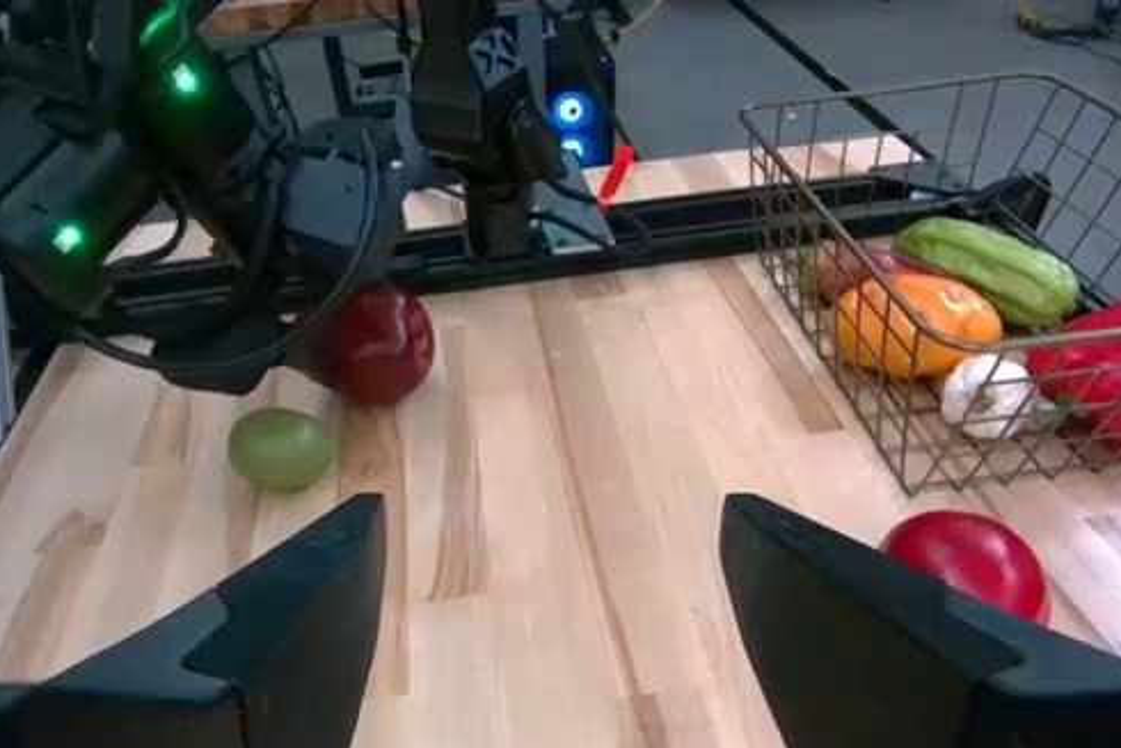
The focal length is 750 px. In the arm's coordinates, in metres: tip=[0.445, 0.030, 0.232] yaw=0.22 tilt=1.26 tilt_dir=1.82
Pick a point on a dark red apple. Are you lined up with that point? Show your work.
Dark red apple: pixel (955, 545)
Where the gripper would land if lowered vertically: below the image
Error right in the image: about 0.162 m
Error up in the image: about 0.132 m
Image right, in the arm's axes = (cos(yaw), sin(yaw)) = (cos(0.22), sin(0.22)) = (0.976, 0.218)
Image up, in the arm's axes = (-sin(yaw), cos(yaw)) = (-0.218, 0.976)
Move = error right * image right + error up * image up = 0.162 * (0.976, 0.218) + 0.132 * (-0.218, 0.976) = (0.129, 0.164) m
New position = tip + move = (0.445, 0.030) + (0.129, 0.164) = (0.574, 0.194) m
Length of the move = sqrt(0.129^2 + 0.164^2) = 0.209 m
Lined up (within 0.02 m)? 0.209 >= 0.02, so no
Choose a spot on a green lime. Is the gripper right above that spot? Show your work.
Green lime: pixel (280, 447)
Where the gripper would land if lowered vertically: below the image
Error right in the image: about -0.155 m
Error up in the image: about 0.239 m
Image right, in the arm's axes = (cos(yaw), sin(yaw)) = (cos(0.22), sin(0.22)) = (0.976, 0.218)
Image up, in the arm's axes = (-sin(yaw), cos(yaw)) = (-0.218, 0.976)
Move = error right * image right + error up * image up = -0.155 * (0.976, 0.218) + 0.239 * (-0.218, 0.976) = (-0.203, 0.199) m
New position = tip + move = (0.445, 0.030) + (-0.203, 0.199) = (0.242, 0.229) m
Length of the move = sqrt((-0.203)^2 + 0.199^2) = 0.284 m
Lined up (within 0.02 m)? 0.284 >= 0.02, so no
